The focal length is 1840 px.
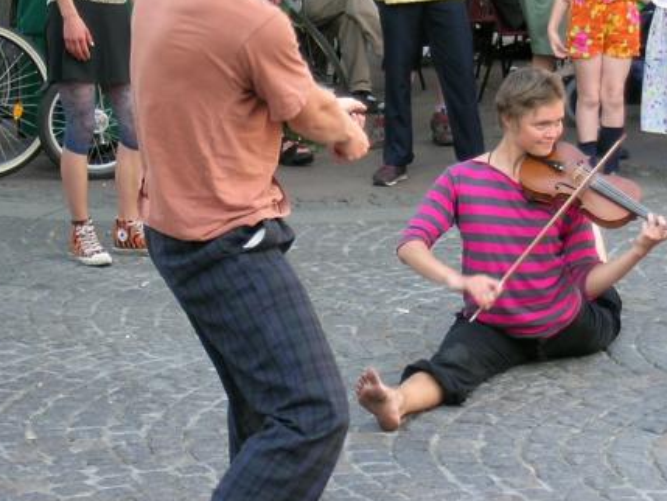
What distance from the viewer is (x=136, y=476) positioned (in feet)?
16.4

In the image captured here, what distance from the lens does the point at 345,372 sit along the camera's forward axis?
19.7 feet

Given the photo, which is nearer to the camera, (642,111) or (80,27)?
(80,27)

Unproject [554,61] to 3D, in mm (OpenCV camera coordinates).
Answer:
(1149, -983, 9556)

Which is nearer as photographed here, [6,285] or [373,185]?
[6,285]

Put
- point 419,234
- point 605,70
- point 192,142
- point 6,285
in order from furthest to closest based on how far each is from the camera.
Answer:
1. point 605,70
2. point 6,285
3. point 419,234
4. point 192,142

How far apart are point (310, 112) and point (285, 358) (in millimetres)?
517

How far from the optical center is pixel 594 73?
892 cm

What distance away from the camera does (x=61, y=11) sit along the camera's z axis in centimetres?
739

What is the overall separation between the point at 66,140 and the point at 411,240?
261cm

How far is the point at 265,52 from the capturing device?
363 cm

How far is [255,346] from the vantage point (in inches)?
151

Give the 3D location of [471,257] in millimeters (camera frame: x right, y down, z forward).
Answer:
(438, 22, 5816)

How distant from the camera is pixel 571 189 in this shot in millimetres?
5736

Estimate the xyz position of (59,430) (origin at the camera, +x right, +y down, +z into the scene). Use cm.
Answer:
(-81, 53, 543)

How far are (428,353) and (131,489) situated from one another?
5.30ft

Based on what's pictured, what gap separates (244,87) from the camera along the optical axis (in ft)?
12.1

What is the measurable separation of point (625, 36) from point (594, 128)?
473mm

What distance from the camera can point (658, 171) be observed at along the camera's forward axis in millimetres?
9497

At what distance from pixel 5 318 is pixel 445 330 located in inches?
64.0

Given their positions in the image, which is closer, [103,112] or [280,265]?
[280,265]

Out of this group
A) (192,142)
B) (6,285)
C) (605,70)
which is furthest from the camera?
(605,70)

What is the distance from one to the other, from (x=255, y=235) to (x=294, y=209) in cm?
496
